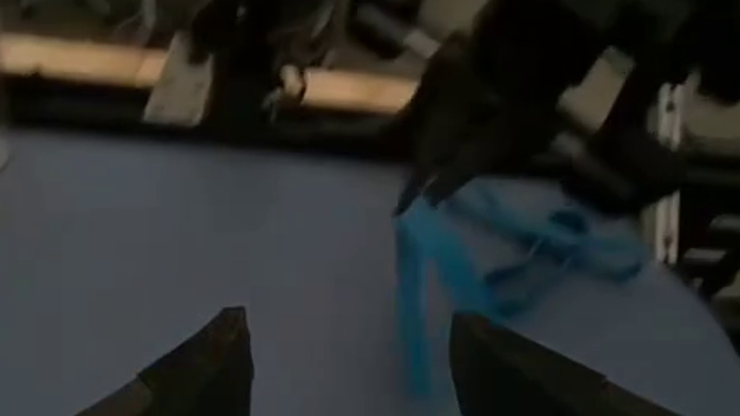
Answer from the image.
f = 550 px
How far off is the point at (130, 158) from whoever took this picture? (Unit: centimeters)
44.3 centimeters
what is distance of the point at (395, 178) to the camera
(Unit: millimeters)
504 millimeters
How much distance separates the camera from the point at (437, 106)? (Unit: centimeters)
28.9 centimeters
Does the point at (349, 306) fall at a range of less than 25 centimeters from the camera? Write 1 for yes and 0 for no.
0
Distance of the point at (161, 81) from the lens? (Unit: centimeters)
51.3 centimeters
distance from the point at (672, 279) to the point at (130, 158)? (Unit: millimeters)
461 millimeters
